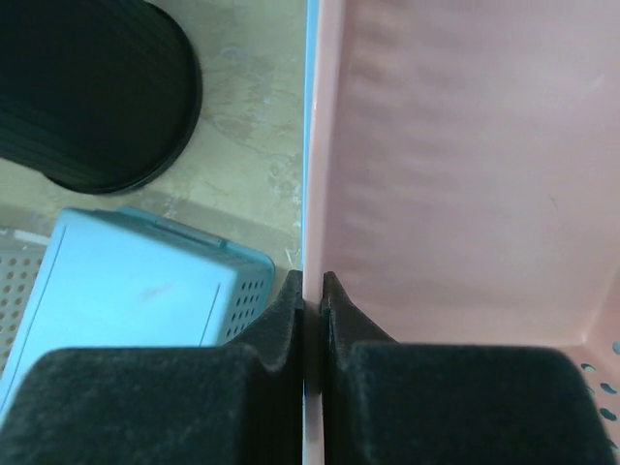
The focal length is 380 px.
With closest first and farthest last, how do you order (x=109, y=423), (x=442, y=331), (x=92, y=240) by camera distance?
1. (x=109, y=423)
2. (x=442, y=331)
3. (x=92, y=240)

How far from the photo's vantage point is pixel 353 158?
184 mm

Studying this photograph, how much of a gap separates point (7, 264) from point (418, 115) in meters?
0.45

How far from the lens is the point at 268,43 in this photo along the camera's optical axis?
16.80 inches

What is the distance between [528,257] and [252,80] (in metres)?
0.34

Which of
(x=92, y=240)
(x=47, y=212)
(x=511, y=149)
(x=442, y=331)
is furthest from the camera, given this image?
(x=47, y=212)

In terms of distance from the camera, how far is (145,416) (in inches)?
1.22

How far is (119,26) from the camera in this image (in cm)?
31.6

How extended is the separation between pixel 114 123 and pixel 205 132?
0.346 ft

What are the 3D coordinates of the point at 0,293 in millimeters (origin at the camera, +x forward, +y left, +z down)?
(400, 336, 59)

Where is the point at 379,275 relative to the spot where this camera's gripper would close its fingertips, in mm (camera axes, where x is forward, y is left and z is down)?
(62, -36, 5)

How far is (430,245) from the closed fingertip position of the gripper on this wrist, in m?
0.09

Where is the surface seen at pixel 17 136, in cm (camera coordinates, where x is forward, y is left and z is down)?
(30.1, 23.9, -8.1)

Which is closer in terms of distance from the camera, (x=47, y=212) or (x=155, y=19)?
(x=155, y=19)

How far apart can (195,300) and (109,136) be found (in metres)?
0.17

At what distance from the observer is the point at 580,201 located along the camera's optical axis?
217 millimetres

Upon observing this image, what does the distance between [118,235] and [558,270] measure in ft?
1.16

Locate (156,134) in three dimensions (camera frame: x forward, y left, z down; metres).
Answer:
(0.392, 0.166, -0.107)

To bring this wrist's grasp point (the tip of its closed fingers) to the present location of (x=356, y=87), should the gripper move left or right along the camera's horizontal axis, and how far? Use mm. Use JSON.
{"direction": "right", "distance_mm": 20}

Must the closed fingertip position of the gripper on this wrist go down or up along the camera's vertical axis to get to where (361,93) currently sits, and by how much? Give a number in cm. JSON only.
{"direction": "up", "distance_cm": 8.2}

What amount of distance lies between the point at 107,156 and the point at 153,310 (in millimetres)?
161

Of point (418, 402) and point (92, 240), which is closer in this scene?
point (418, 402)

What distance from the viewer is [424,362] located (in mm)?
34

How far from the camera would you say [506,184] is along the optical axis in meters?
0.21

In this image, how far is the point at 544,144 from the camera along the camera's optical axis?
7.96 inches

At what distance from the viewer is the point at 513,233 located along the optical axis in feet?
0.72
